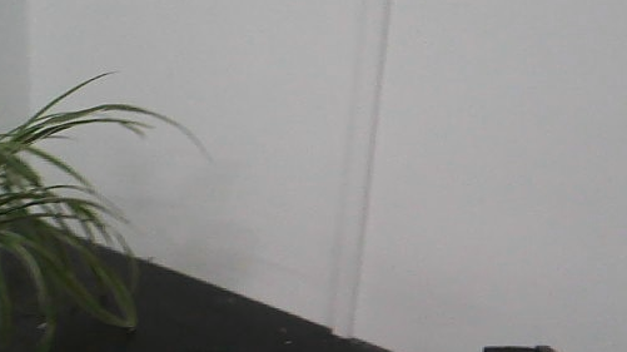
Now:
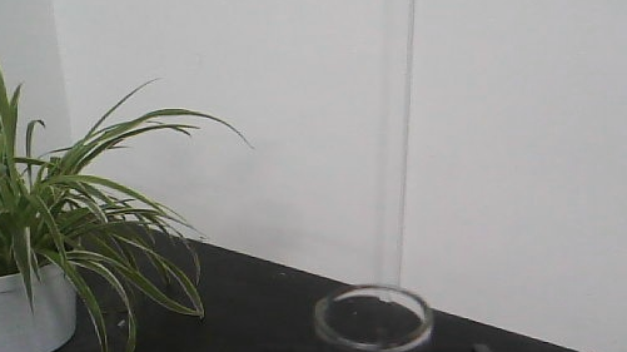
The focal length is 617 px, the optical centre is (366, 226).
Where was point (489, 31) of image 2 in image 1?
[467, 57]
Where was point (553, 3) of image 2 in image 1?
[532, 31]
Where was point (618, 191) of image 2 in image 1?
[588, 229]
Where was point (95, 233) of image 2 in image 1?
[26, 222]
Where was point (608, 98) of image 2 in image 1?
[582, 131]
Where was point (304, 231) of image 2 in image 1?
[260, 256]
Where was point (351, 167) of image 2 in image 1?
[314, 189]
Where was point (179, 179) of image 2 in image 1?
[137, 193]
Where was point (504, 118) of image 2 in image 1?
[476, 146]
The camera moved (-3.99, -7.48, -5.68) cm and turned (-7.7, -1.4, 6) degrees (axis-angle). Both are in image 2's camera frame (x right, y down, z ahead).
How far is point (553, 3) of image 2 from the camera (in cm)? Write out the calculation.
Match in image 1: (532, 31)
Lens distortion: small
Without the rotation = (532, 31) rotated by (7.7, 1.4, -6) degrees = (531, -85)
Disparity in y = -85 - 3 = -88 px
Pixels from centre = -85 - 226 = -311 px
Depth = (focal length · move down - pixels from centre · move ahead) / disparity = (617 · (-7.48) - (-311) · (-5.68)) / (-88) = (-4615.16 - 1766.48) / (-88) = -6381.64 / (-88) = 72.5 cm
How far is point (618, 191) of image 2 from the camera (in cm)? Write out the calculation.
Match in image 1: (588, 229)
Lens distortion: small
Without the rotation = (588, 229) rotated by (7.7, 1.4, -6) degrees = (602, 121)
Disparity in y = 121 - 191 = -70 px
Pixels from centre = 121 - 226 = -105 px
Depth = (focal length · move down - pixels from centre · move ahead) / disparity = (617 · (-7.48) - (-105) · (-5.68)) / (-70) = (-4615.16 - 596.4) / (-70) = -5211.56 / (-70) = 74.5 cm
